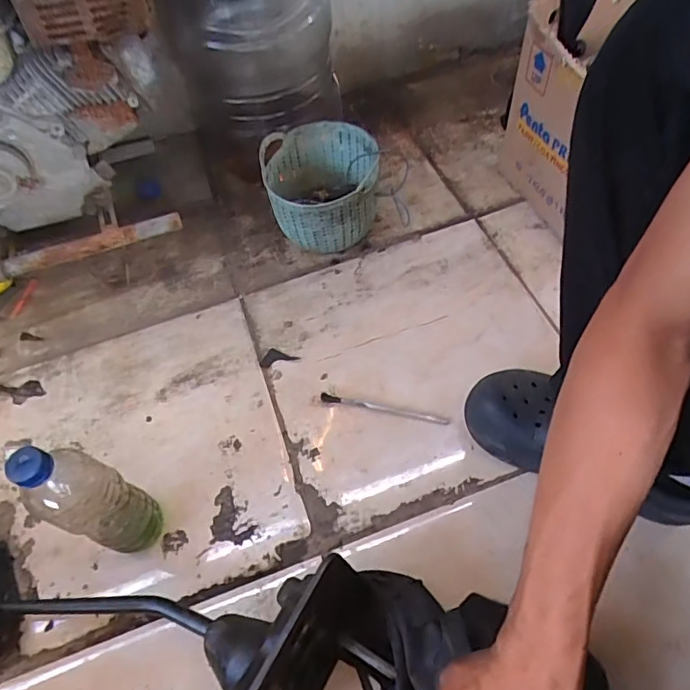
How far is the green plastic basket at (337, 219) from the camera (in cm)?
81.5
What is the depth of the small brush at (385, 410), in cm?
66.7
